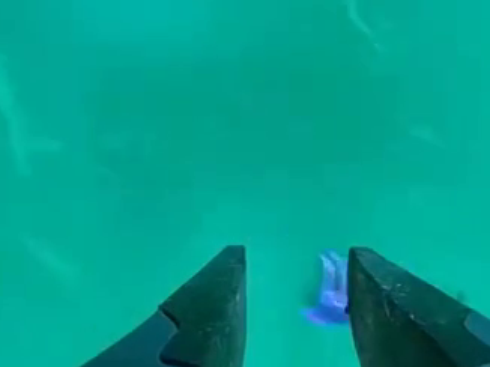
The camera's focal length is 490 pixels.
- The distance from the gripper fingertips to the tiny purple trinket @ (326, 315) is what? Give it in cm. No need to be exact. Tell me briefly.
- The tiny purple trinket @ (326, 315) sits 6 cm from the gripper's fingertips.
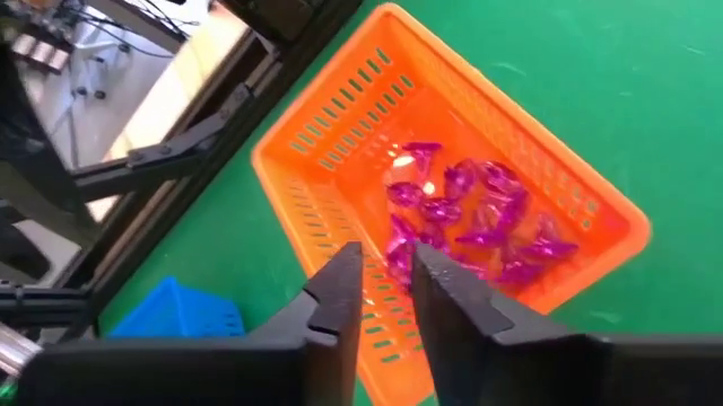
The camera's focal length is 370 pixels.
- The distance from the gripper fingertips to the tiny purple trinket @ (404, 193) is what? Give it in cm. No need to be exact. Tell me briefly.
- The tiny purple trinket @ (404, 193) sits 11 cm from the gripper's fingertips.
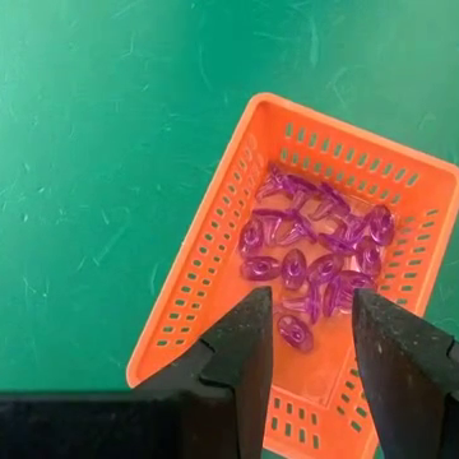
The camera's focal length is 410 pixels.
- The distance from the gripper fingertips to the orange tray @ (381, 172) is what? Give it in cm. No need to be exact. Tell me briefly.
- The orange tray @ (381, 172) sits 13 cm from the gripper's fingertips.
